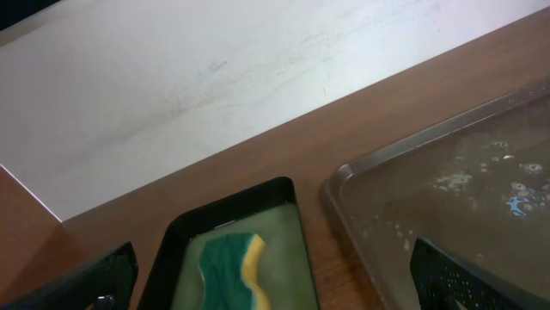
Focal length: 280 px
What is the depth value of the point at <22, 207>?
24.4 in.

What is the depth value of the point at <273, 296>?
10.9 in.

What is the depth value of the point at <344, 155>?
17.1 in.

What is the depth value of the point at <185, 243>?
15.6 in.

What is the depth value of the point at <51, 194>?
25.5 in.

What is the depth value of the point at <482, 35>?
23.6 in.

